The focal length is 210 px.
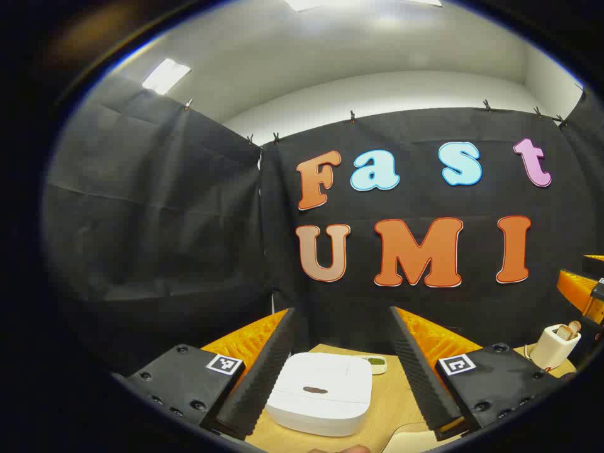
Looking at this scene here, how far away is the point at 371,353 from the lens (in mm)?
706

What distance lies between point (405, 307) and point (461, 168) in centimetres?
71.0

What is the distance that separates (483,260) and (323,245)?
742 millimetres

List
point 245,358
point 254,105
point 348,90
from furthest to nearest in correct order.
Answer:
point 254,105
point 348,90
point 245,358

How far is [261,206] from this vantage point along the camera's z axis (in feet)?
4.21

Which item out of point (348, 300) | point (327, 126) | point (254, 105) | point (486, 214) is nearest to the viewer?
point (486, 214)

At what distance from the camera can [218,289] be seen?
0.88 meters

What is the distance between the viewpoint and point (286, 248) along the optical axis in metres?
1.19

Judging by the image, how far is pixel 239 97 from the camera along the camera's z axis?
6.361ft

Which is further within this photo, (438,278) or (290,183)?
(290,183)

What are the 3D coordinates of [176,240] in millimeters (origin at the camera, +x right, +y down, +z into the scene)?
(-542, 63, 740)

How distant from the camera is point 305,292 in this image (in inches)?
43.69

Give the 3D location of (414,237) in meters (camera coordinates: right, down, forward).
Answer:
(0.437, 0.049, 0.699)

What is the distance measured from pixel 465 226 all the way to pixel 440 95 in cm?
132.1

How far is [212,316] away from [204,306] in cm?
7.1

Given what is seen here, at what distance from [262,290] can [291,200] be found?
62.9cm

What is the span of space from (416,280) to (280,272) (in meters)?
0.79

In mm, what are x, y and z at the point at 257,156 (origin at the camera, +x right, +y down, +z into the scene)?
(-334, -563, 1344)

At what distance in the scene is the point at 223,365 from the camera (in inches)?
2.55

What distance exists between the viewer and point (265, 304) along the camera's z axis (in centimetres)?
111.7

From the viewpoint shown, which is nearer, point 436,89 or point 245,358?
point 245,358

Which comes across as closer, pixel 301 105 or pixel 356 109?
pixel 356 109

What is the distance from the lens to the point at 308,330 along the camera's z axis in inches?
42.98
